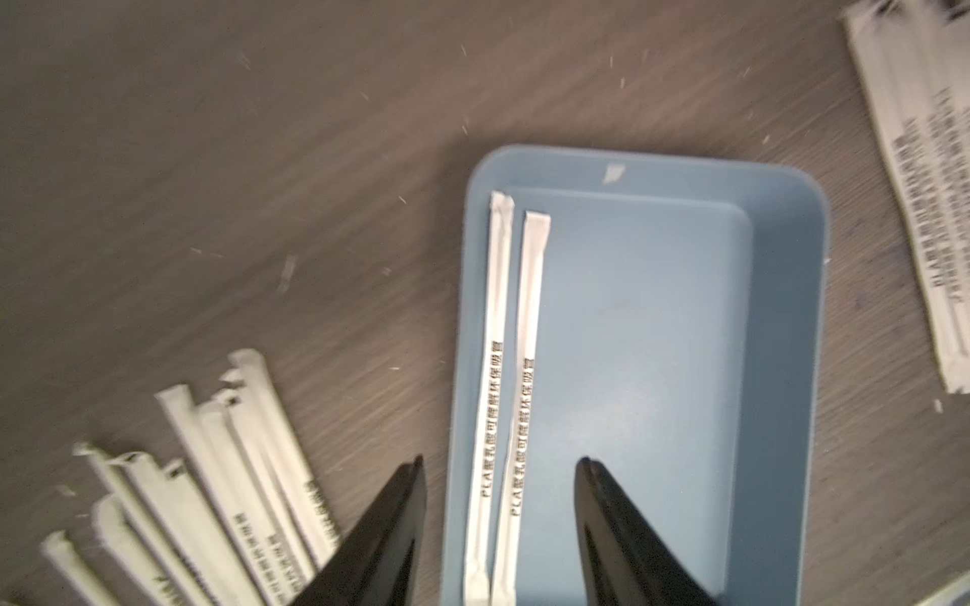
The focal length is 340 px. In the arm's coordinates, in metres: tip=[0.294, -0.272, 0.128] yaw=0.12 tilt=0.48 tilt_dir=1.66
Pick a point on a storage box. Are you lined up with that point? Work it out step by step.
Storage box: at (788, 340)
Where the gripper would land: (488, 388)
Gap right in the picture ≈ 0.162 m
Gap up in the picture ≈ 0.027 m
Picture right, in the arm's axes = (cos(yaw), sin(yaw)) = (cos(0.12), sin(0.12)) = (0.993, 0.120)
Picture up, in the arm's axes = (-sin(yaw), cos(yaw)) = (-0.120, 0.993)
Move = gap right × picture right + gap up × picture up = 0.162 × (0.993, 0.120) + 0.027 × (-0.120, 0.993) = (0.158, 0.046) m
New position = tip + move = (0.294, -0.272) + (0.158, 0.046) = (0.452, -0.226) m
Length of the move = √(0.158² + 0.046²) = 0.165 m
Lined up (within 0.02 m)? 0.165 ≥ 0.02, so no
